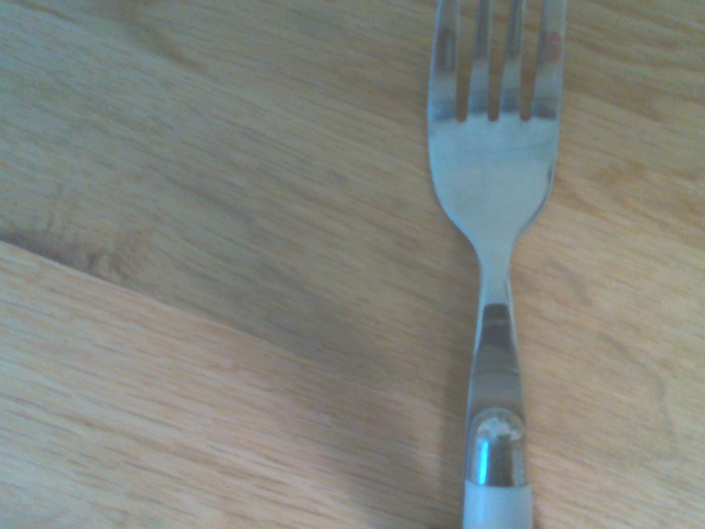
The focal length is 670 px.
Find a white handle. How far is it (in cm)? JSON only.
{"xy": [496, 506], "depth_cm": 13.5}
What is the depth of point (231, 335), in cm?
14.7
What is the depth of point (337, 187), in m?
0.146
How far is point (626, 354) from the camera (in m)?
0.144
